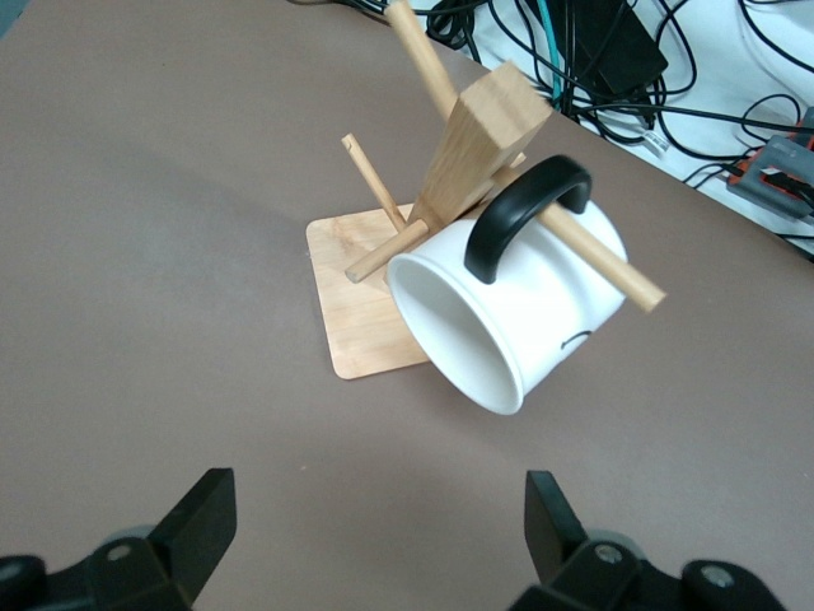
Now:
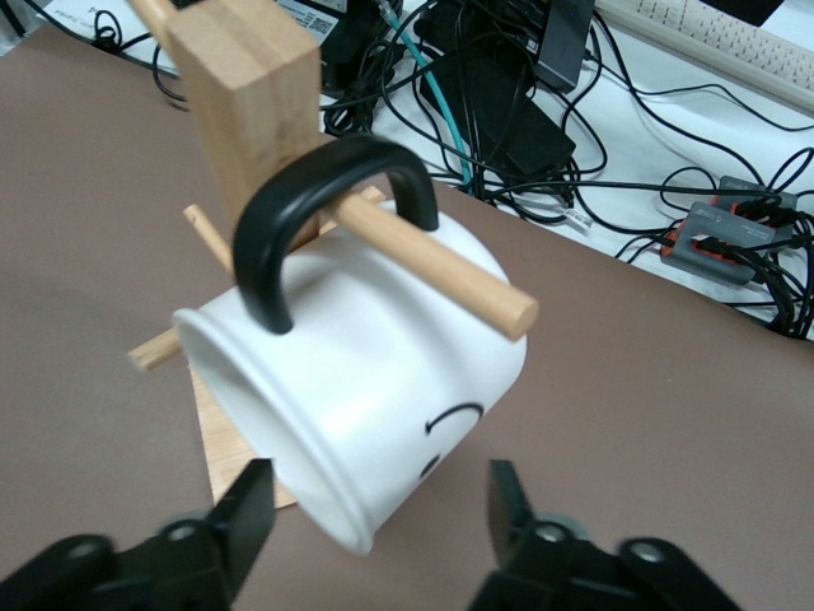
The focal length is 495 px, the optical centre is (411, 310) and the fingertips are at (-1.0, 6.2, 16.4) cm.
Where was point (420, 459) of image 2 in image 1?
[552, 366]
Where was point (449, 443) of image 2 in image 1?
[568, 354]
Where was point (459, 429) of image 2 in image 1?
[576, 346]
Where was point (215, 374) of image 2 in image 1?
[403, 291]
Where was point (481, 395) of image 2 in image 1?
[593, 326]
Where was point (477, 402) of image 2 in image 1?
[590, 330]
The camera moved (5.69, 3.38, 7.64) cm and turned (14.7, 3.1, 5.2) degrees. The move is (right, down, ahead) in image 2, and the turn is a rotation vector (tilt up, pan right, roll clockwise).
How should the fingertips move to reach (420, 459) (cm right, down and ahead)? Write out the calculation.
Match in image 1: (552, 366)
Lens distortion: small
Corrected for the turn = (552, 366) rotated by (-14.7, -3.1, -5.2) degrees = (542, 487)
Disparity in x = 542 - 420 = 122 px
Pixels from centre = 542 - 411 = 131 px
Depth = (focal length × move right - pixels from centre × move ahead) / disparity = (495 × 5.69 - 131 × 7.64) / 122 = (2816.55 - 1000.84) / 122 = 1815.71 / 122 = 14.9 cm
Right of the camera = (x - centre x) × depth / focal length = (420 - 411) × 14.9 / 495 = 0.3 cm
Down from the camera = (y - centre y) × depth / focal length = (459 - 310) × 14.9 / 495 = 4.5 cm
Offset = (right, down, depth) - fingertips = (0.3, 4.5, 14.9) - (-1.0, 6.2, 16.4) = (1.3, -1.7, -1.5) cm
Between the fingers? no
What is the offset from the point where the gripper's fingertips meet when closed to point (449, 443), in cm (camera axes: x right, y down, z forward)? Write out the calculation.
Match in image 1: (568, 354)
Lens distortion: small
Corrected for the turn = (568, 354) rotated by (-14.7, -3.1, -5.2) degrees = (556, 472)
Disparity in x = 556 - 449 = 107 px
Pixels from centre = 556 - 411 = 145 px
Depth = (focal length × move right - pixels from centre × move ahead) / disparity = (495 × 5.69 - 145 × 7.64) / 107 = (2816.55 - 1107.8) / 107 = 1708.75 / 107 = 16.0 cm
Right of the camera = (x - centre x) × depth / focal length = (449 - 411) × 16.0 / 495 = 1.2 cm
Down from the camera = (y - centre y) × depth / focal length = (443 - 310) × 16.0 / 495 = 4.3 cm
Offset = (right, down, depth) - fingertips = (1.2, 4.3, 16.0) - (-1.0, 6.2, 16.4) = (2.2, -1.9, -0.4) cm
Between the fingers? no
